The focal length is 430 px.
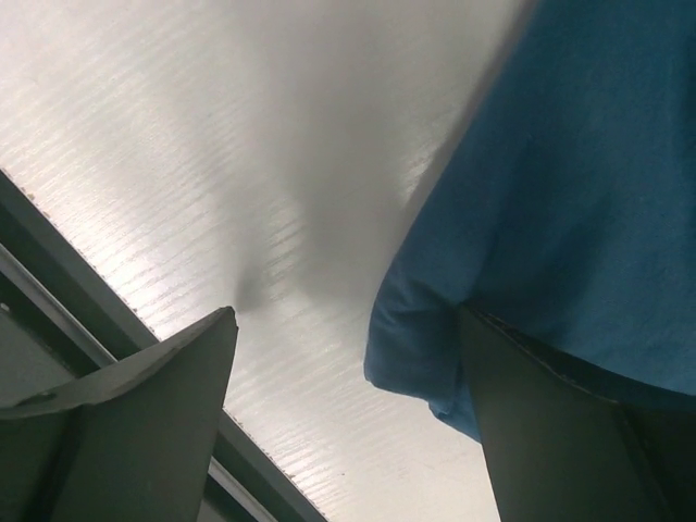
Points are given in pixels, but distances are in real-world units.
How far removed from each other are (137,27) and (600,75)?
0.13 metres

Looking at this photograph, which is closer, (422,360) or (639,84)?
(639,84)

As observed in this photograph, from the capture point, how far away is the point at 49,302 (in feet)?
0.50

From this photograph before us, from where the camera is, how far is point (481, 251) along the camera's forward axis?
0.436 feet

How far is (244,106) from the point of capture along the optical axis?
12.5 centimetres

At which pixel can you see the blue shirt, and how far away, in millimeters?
[419,348], 146 millimeters

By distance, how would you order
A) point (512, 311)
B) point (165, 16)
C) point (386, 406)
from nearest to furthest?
point (165, 16) → point (512, 311) → point (386, 406)

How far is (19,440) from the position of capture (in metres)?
0.05

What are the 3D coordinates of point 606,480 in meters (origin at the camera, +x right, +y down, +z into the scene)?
(0.040, 0.033, 0.066)

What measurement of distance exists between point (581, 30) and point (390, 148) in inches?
2.33

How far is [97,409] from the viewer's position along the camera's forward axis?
0.07 m

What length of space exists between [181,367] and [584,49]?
135mm

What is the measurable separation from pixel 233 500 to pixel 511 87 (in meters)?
0.20

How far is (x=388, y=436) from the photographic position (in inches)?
6.95

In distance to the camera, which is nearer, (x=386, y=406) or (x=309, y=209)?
(x=309, y=209)

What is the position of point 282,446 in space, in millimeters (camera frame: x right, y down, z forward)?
(-28, 76, 179)

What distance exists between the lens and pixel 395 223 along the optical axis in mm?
140

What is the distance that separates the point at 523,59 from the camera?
0.12m
